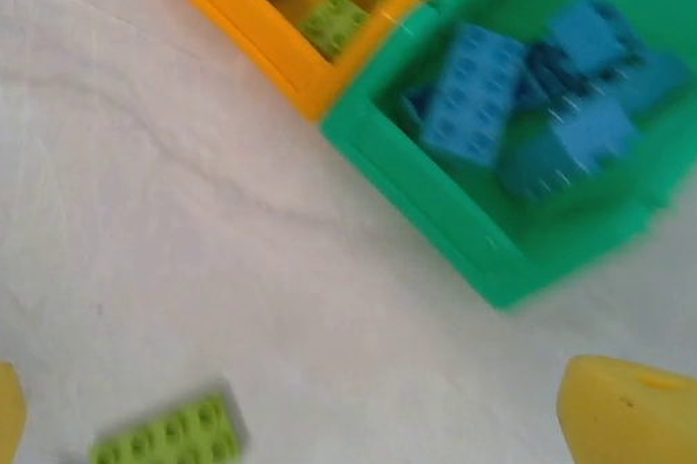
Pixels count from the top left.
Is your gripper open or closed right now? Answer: It is open.
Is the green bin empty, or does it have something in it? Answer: It has things in it.
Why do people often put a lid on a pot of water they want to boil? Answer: The lid keeps heat in, so the water boils sooner.
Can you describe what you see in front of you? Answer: I see a pale, marbled-looking surface with a green bin holding blue toy bricks and an orange bin beside it with a lime green brick inside. Another lime green brick lies loose on the surface near the bottom. Yellow gripper fingers show at the lower left and right edges.
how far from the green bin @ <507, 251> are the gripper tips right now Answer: 165 millimeters
